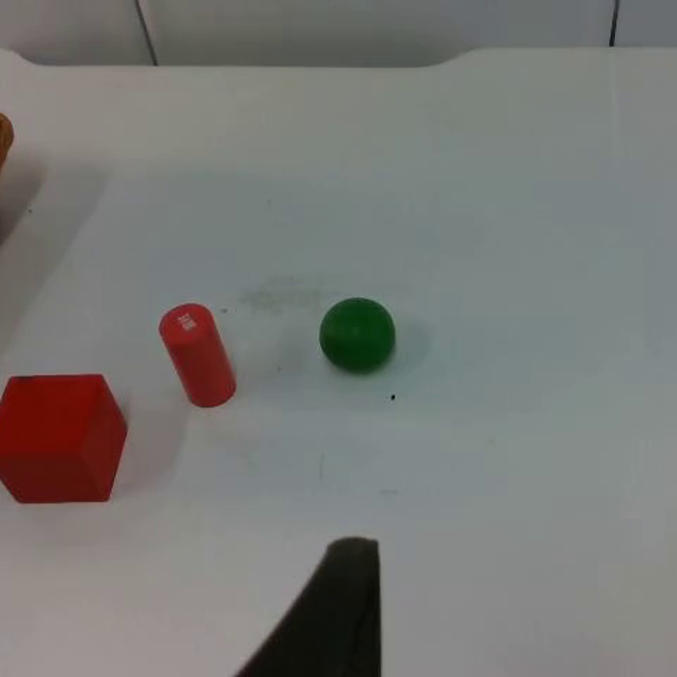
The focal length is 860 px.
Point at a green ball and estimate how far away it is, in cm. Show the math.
Location: (356, 327)
Opposite edges: (320, 335), (394, 335)
Size in pixels = 394 - 320 = 74 px
True size ≈ 4.2 cm
Depth = focal length × true size / size in pixels = 860 × 4.2 / 74 = 48.8 cm
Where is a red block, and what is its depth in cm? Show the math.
Location: (55, 437)
Opposite edges: (54, 375), (54, 501)
Size in pixels = 501 - 375 = 126 px
True size ≈ 6.6 cm
Depth = focal length × true size / size in pixels = 860 × 6.6 / 126 = 45.0 cm
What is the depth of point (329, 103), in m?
0.696
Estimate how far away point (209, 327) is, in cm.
46.0
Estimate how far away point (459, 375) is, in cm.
50.5
